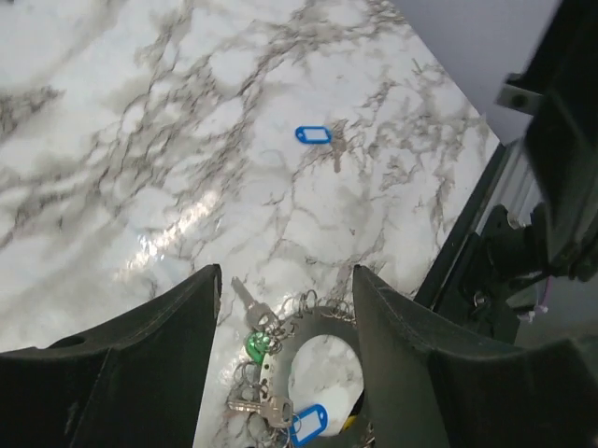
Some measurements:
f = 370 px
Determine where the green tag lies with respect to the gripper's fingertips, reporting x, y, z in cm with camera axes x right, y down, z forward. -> (-3.1, 7.8, 16.4)
